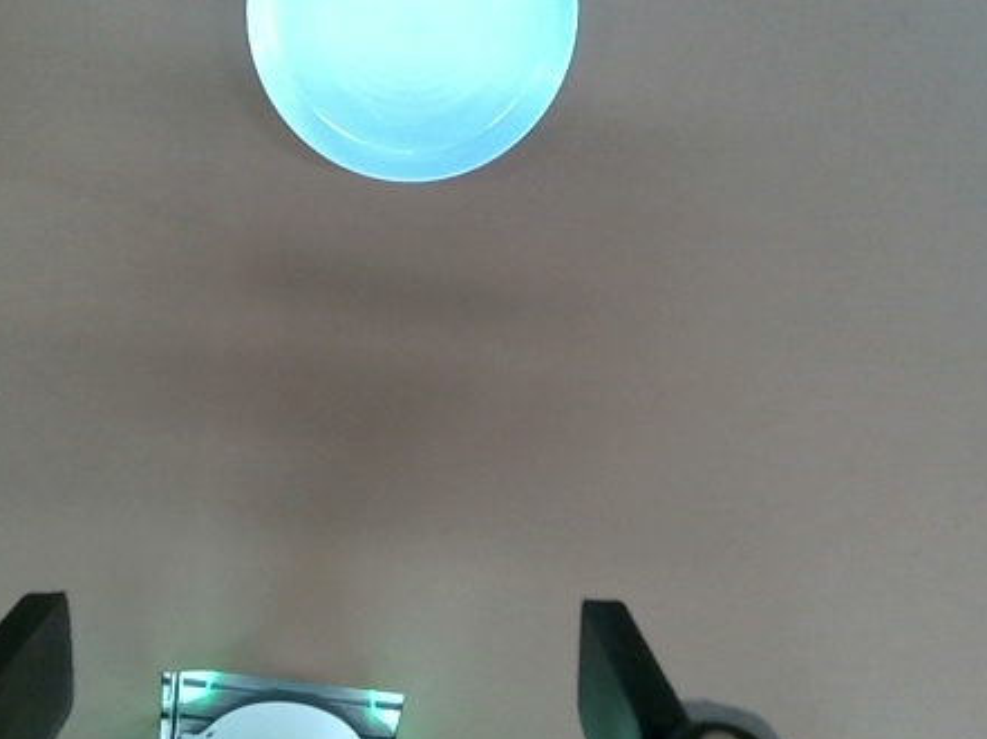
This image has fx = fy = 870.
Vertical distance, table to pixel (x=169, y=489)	0.0 cm
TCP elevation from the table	39.7 cm
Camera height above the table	52.5 cm
